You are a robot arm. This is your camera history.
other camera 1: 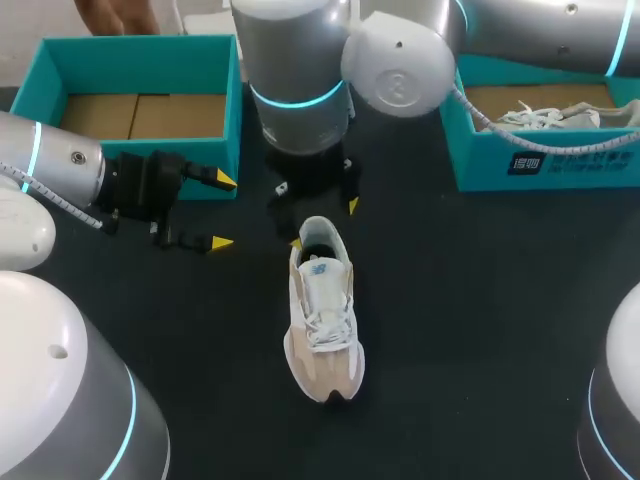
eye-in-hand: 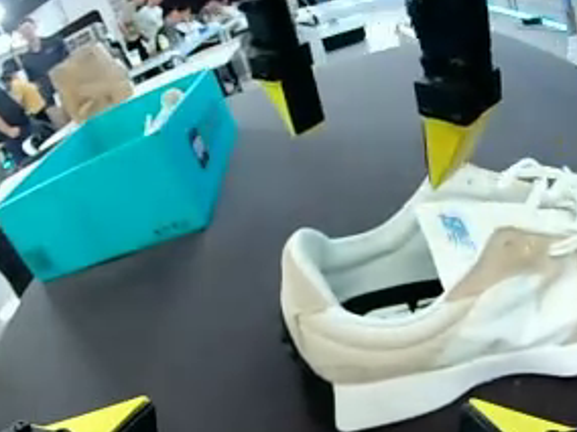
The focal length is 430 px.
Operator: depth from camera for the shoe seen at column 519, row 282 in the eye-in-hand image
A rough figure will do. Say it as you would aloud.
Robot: Nineteen centimetres.
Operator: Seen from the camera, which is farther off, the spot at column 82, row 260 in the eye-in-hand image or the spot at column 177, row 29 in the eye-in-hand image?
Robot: The spot at column 177, row 29 in the eye-in-hand image.
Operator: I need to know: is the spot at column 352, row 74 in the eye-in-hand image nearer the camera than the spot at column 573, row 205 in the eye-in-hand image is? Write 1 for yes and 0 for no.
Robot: 0
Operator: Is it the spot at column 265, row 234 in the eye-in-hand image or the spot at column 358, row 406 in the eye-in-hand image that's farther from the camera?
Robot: The spot at column 265, row 234 in the eye-in-hand image.
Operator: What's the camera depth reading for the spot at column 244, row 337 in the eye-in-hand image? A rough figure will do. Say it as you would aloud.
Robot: Thirty-five centimetres.
